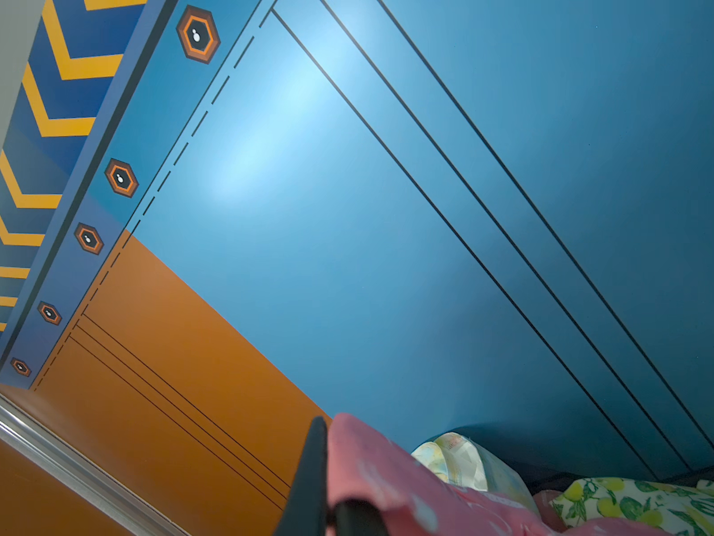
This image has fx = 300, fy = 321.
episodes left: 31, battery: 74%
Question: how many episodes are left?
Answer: 31 episodes

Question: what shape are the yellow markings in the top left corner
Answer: chevrons, like V-shaped arrows

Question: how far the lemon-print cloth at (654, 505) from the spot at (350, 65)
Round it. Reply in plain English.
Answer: Estimated: 21 inches.

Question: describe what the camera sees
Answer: A tilted view of a glossy blue and orange panel with dark lines, hexagon markings and yellow chevrons on the left, and pink, pale striped and lemon-print fabric items along the bottom.

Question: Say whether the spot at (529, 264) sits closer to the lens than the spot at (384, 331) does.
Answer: Yes.

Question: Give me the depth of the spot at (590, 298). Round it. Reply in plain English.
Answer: Approximately 15 inches.

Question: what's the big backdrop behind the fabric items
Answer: a blue and orange painted wall or panel

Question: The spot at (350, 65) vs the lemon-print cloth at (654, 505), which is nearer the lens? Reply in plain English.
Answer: The spot at (350, 65) is in front.

